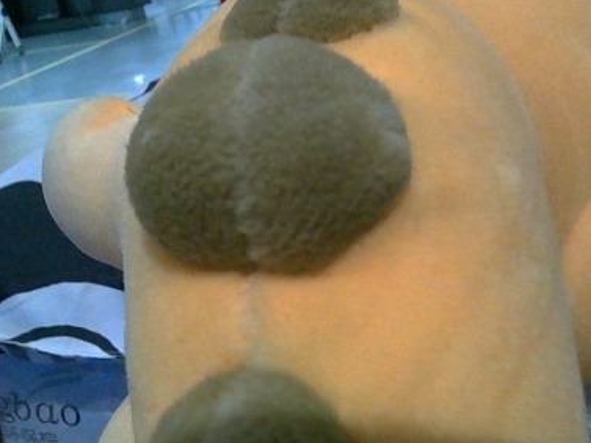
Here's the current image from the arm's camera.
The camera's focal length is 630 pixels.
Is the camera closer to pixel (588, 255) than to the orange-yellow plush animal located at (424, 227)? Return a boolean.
False

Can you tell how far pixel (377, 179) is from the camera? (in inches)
2.7

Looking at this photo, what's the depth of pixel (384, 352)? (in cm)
6.6

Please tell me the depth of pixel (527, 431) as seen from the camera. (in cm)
6.8

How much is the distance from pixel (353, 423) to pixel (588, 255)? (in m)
0.063

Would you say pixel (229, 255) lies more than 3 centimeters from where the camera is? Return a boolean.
True

